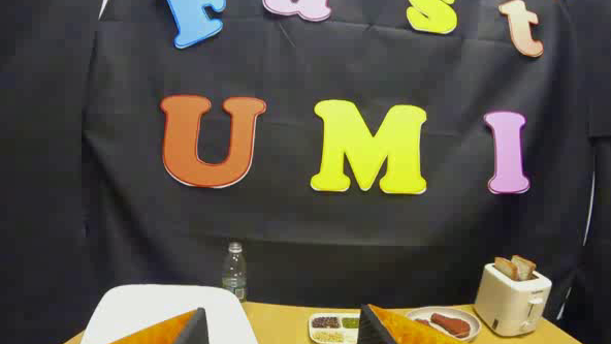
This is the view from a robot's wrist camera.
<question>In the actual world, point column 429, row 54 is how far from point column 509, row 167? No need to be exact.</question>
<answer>About 47 cm.</answer>
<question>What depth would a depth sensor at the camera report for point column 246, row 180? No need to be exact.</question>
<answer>About 90 cm.</answer>
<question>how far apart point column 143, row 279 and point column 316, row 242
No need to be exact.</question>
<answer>About 55 cm.</answer>
